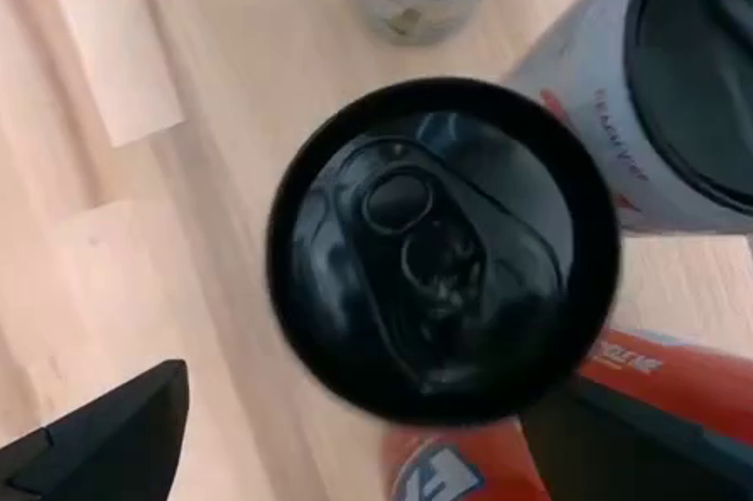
Input: Specify the displacement of the fingertips to the can at x=687, y=70, resolved along the gripper's left-right, up-down and forward-back axes. No need to be exact. Reply in plain English.
Output: You'd move 47 mm to the right, 57 mm up and 8 mm back.
Input: Give the two-axis move, ignoring depth, that centers the gripper on the black lid at x=443, y=247. No need to be exact. Reply in plain English.
Output: You'd go 10 mm to the right and 32 mm up.
